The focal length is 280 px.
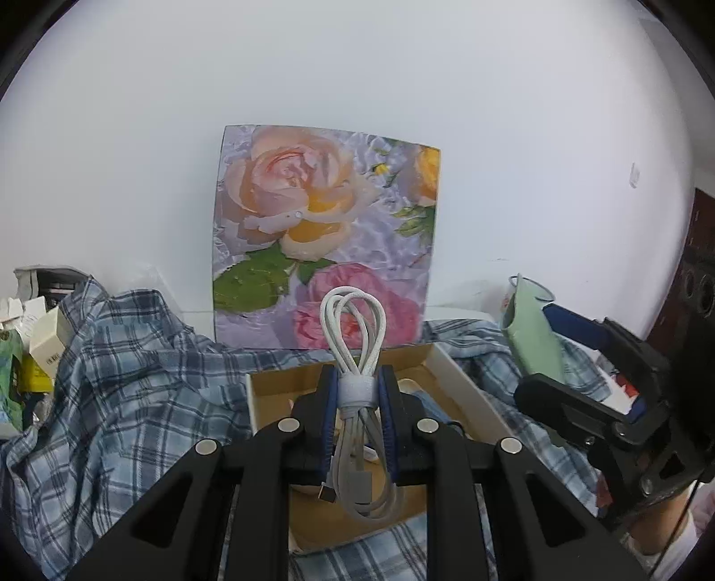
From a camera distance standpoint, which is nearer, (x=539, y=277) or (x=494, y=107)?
(x=494, y=107)

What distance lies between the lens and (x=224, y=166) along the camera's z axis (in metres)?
0.286

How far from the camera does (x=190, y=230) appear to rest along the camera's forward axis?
1.139 ft

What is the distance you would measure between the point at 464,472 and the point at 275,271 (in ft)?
1.043

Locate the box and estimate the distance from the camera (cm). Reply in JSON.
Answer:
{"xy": [465, 385], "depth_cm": 30.4}

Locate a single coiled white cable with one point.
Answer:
(355, 358)

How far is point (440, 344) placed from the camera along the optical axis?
0.387 m

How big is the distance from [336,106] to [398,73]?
0.119 metres

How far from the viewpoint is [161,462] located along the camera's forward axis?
0.174 m

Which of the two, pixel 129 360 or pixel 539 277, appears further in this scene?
pixel 539 277

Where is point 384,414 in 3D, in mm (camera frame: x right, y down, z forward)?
(10, 40, 91)

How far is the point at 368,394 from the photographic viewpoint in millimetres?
110

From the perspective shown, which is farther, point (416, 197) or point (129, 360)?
point (416, 197)

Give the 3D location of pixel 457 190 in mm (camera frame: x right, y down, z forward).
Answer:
(179, -199, 440)

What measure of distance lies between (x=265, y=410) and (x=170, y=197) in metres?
0.324

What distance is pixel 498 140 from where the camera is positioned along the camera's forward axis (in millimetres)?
407

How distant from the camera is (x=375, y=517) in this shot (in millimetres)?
86

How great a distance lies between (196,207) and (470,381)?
437 mm

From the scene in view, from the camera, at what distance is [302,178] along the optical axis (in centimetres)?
31.4
